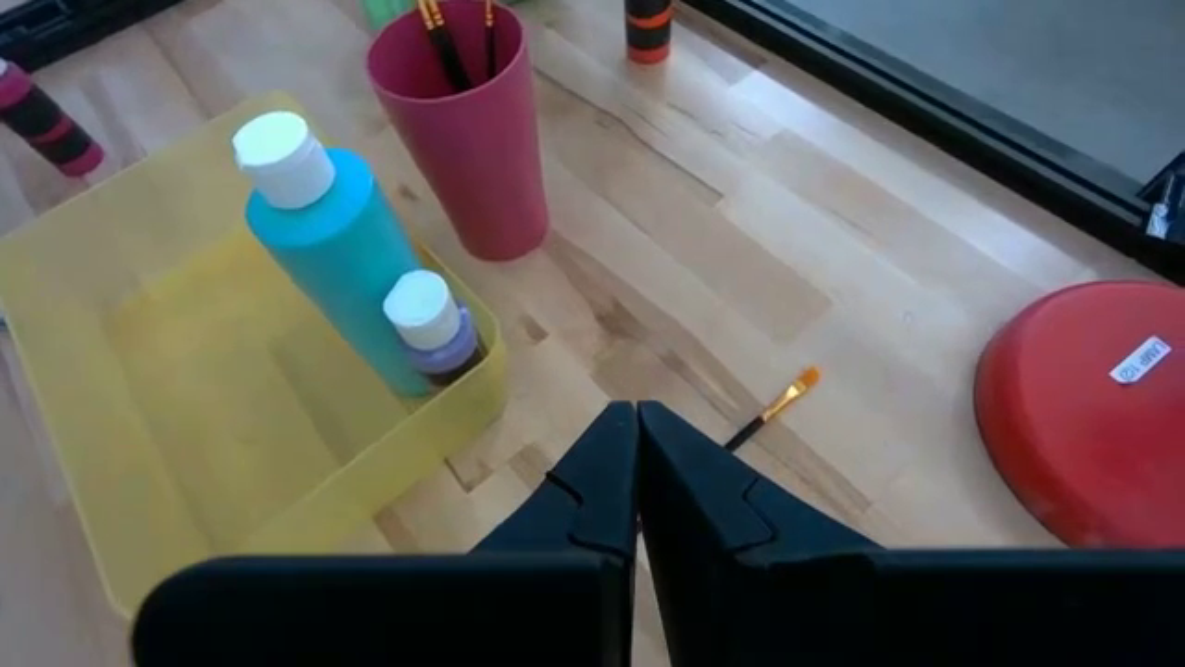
Prompt: In a Cartesian frame with y pointing up over the image, would subtracting the y of the white cap at x=282, y=156 from the y of the small bottle at x=426, y=314 give a negative or positive number?
Response: Negative

Prompt: Scanning the photo from its right edge to its left, does the centre come after or before the white cap at x=282, y=156?
Response: Before

Prompt: If the photo were cut vertically halfway between the magenta cup at x=467, y=130 and the white cap at x=282, y=156, would the white cap at x=282, y=156 be on the left or right piece?
Response: Left

